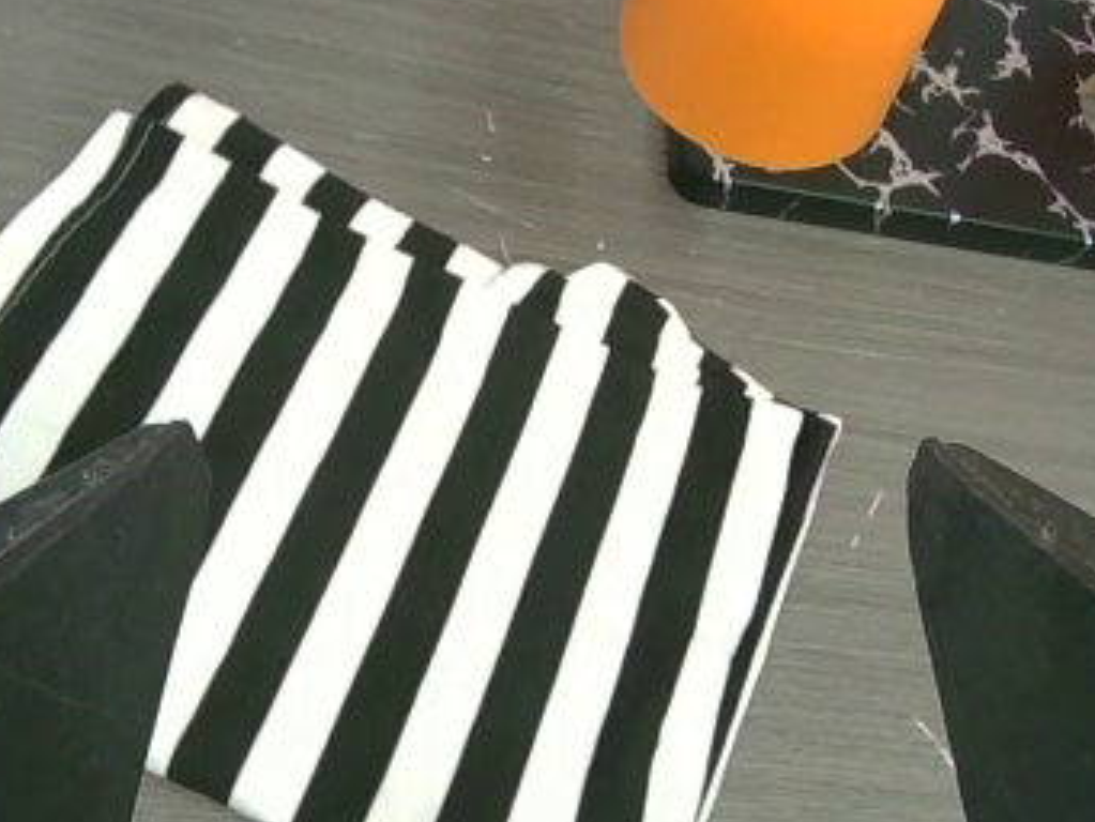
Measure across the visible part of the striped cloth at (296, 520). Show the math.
Physical span ≈ 20.2 cm
Endpoints: (185, 786), (419, 226)
Span in the image = √((419 − 185)² + (786 − 226)²) = 607 px
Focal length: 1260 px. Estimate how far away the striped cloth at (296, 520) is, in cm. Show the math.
Distance = focal length × physical span ÷ span in the image = 1260 × 20.2 ÷ 607 = 41.9 cm
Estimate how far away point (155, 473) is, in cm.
13.2
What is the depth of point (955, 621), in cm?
13.1
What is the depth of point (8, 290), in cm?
40.4
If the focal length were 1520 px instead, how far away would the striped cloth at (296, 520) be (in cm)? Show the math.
Distance = focal length × physical span ÷ span in the image = 1520 × 20.2 ÷ 607 = 50.6 cm
